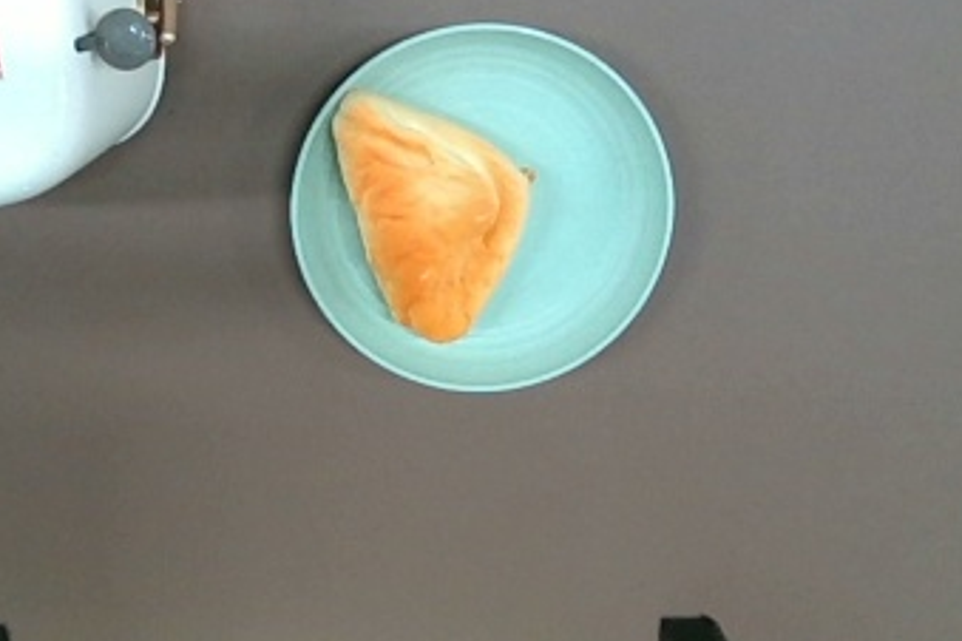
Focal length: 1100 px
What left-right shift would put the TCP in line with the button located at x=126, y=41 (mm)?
106 mm left
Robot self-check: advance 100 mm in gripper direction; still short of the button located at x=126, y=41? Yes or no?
yes
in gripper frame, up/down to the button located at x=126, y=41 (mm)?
94 mm up
